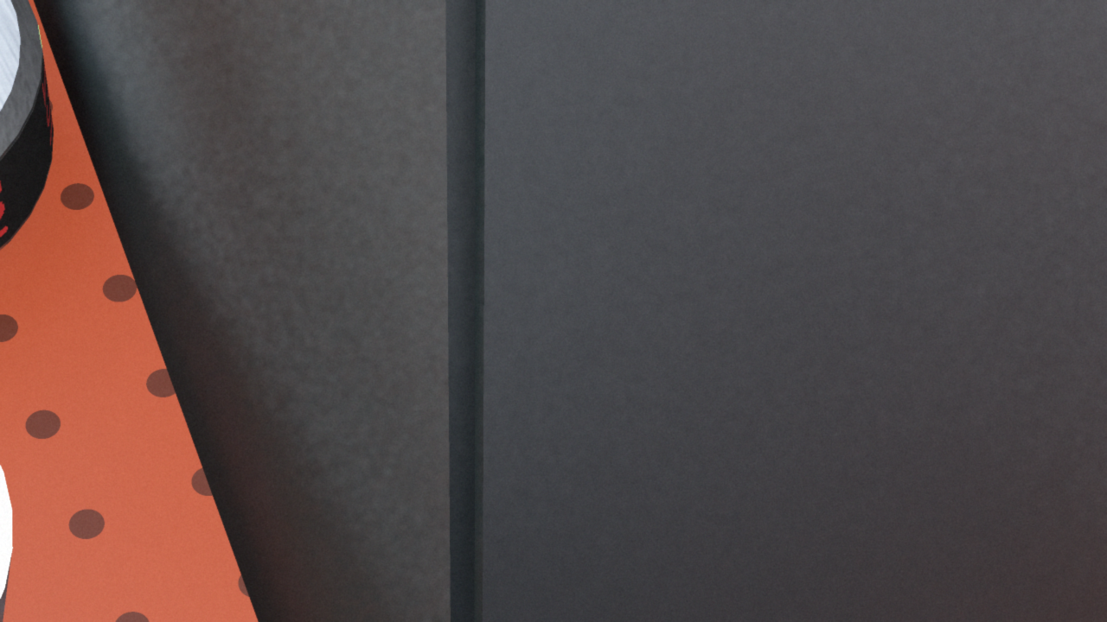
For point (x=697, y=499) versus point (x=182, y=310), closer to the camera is point (x=697, y=499).
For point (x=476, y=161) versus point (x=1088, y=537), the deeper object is point (x=1088, y=537).
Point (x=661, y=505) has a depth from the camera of 53 centimeters.
